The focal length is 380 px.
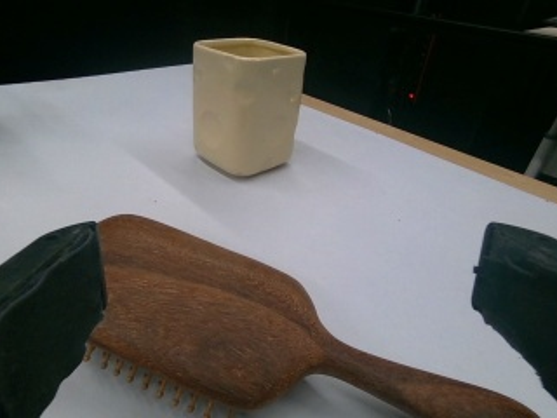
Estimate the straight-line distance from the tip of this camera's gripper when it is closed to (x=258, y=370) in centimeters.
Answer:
6.9

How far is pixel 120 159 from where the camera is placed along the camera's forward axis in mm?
362

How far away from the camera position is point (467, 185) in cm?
39.5

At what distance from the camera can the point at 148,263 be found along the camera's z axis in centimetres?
17.8

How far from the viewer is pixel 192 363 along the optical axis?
148 millimetres

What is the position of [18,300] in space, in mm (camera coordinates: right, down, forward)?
(-41, 15, 57)

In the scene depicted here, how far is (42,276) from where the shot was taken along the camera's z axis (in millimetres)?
63

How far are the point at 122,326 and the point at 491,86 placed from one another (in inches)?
66.60

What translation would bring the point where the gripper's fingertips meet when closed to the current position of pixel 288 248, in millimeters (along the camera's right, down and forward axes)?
(5, 20, 163)

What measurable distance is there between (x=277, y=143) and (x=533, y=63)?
146.7 cm

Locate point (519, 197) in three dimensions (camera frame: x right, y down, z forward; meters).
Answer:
(0.236, -0.011, 0.385)

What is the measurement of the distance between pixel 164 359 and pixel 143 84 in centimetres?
51.2

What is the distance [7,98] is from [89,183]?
9.92 inches

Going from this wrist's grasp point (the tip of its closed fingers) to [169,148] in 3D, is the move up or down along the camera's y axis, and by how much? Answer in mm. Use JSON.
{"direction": "up", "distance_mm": 72}

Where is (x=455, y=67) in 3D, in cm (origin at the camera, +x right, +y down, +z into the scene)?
(75.6, -61.0, 166.8)

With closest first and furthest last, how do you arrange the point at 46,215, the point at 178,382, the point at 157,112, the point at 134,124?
the point at 178,382 < the point at 46,215 < the point at 134,124 < the point at 157,112

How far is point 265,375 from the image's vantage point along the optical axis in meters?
0.150

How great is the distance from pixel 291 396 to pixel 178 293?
73mm

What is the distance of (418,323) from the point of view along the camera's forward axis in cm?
22.9

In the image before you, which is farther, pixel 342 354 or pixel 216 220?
pixel 216 220

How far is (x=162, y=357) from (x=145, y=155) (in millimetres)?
266

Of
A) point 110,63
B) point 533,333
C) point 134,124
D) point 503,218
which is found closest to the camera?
point 533,333

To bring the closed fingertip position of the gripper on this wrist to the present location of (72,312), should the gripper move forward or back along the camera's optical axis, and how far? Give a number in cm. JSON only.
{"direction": "back", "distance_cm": 4.2}

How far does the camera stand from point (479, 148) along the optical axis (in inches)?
63.93

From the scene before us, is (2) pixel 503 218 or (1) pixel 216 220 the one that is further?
(2) pixel 503 218

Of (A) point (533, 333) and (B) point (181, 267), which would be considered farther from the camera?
(B) point (181, 267)

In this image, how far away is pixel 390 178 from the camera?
39.0 cm
